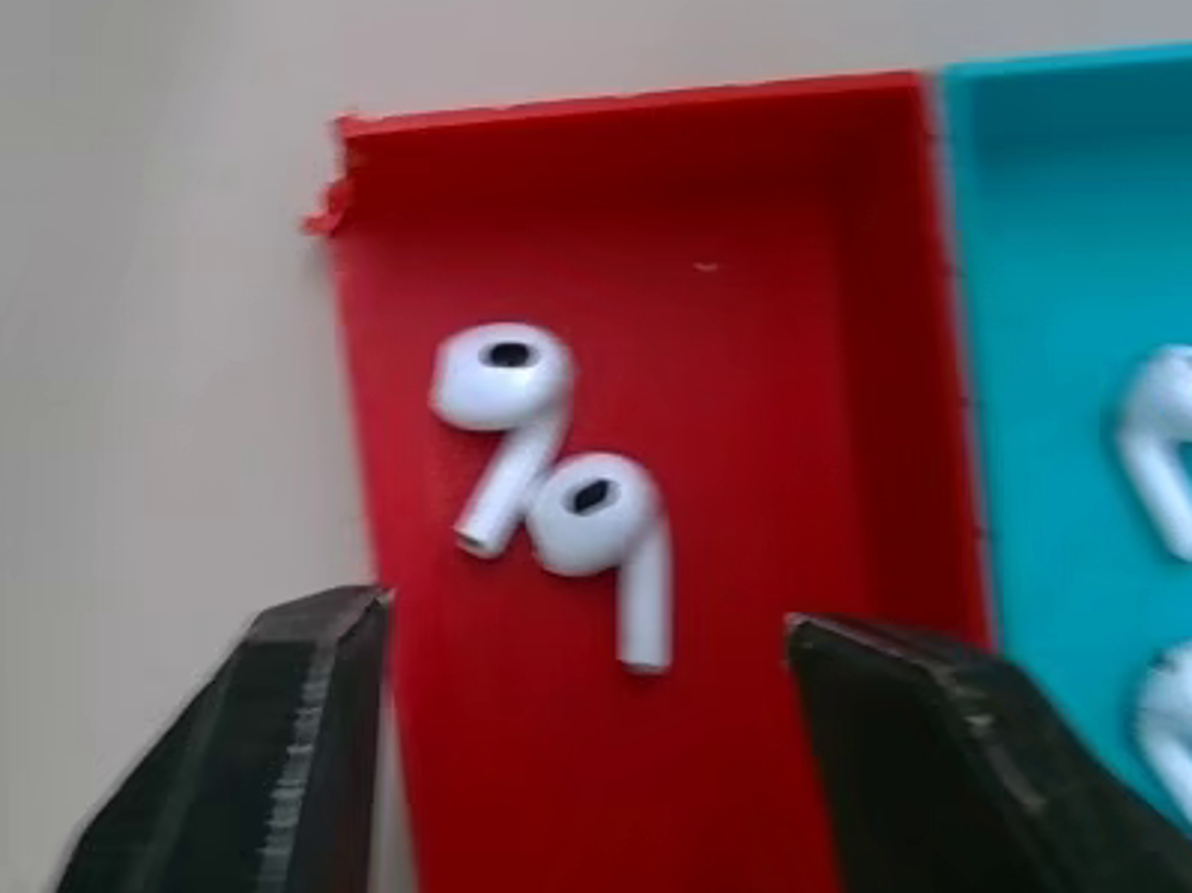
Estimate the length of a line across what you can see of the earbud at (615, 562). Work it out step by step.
Physical size ≈ 1.8 cm
Opposite edges: (542, 562), (670, 562)
Size in pixels = 670 − 542 = 128 px
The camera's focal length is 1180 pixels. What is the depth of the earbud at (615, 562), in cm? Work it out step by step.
Depth = focal length × physical size ÷ size in pixels = 1180 × 1.8 ÷ 128 = 16.6 cm
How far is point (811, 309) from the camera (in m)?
0.165
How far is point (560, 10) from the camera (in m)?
0.158
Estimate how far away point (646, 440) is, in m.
0.163
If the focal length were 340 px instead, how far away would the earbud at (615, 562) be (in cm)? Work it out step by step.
Depth = focal length × physical size ÷ size in pixels = 340 × 1.8 ÷ 128 = 4.8 cm
